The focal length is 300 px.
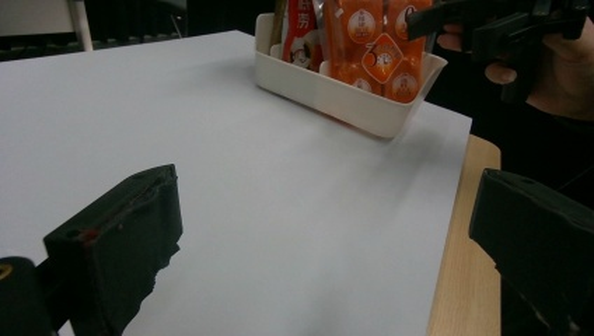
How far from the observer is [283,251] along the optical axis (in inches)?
8.26

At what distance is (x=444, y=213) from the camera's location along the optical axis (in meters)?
0.283

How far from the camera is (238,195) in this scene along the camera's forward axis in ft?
0.808

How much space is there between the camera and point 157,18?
219.9cm

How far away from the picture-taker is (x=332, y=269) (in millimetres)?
206

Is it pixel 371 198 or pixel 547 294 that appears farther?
pixel 371 198

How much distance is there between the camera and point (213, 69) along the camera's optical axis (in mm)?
457

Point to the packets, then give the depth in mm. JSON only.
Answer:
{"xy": [371, 42], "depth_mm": 354}

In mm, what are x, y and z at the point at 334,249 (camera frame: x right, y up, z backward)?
(28, -60, -221)

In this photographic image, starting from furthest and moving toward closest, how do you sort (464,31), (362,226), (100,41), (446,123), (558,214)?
1. (100,41)
2. (446,123)
3. (464,31)
4. (362,226)
5. (558,214)

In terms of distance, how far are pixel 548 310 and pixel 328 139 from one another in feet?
0.967

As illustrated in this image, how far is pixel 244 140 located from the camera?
31.4 centimetres

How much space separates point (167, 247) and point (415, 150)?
0.346 m

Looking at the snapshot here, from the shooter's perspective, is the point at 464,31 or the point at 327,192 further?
the point at 464,31

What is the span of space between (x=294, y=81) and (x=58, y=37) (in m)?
2.067

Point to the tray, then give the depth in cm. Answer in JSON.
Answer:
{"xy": [329, 87], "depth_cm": 36.3}

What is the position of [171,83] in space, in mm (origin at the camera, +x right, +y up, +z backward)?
(-160, 108, -388)

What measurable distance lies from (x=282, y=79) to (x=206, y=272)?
279 mm

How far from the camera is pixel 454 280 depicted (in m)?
0.228
